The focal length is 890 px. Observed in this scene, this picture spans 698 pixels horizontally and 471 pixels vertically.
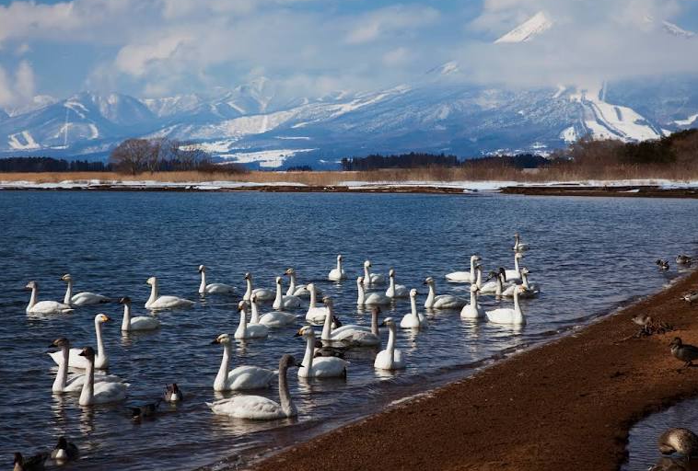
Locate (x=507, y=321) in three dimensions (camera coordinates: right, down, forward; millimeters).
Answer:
(3803, 2062, 21205)

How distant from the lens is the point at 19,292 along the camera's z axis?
2744cm

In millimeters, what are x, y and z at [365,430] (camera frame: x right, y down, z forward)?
(225, 2715, 12353)

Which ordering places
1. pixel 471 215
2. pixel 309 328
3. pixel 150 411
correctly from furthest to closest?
pixel 471 215, pixel 309 328, pixel 150 411

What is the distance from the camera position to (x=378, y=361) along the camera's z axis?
16.6 m

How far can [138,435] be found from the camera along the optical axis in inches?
500

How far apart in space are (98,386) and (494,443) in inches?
265

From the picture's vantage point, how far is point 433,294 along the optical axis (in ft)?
77.2

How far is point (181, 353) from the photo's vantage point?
1830 cm

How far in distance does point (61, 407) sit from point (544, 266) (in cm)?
2308

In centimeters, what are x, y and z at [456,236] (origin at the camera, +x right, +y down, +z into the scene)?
(583, 8, 4810)

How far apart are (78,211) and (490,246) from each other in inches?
1864

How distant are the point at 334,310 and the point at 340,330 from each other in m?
5.52

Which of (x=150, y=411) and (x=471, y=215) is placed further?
(x=471, y=215)

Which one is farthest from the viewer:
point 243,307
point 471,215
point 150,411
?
point 471,215

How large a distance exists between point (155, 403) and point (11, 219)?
56.1 meters

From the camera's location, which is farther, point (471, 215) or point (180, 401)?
point (471, 215)

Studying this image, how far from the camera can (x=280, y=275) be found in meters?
32.1

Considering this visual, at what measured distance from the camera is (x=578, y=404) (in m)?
12.7

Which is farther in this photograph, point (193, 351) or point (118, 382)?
point (193, 351)

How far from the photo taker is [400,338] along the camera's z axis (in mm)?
19623

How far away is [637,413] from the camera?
39.4ft

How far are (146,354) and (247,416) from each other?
561cm
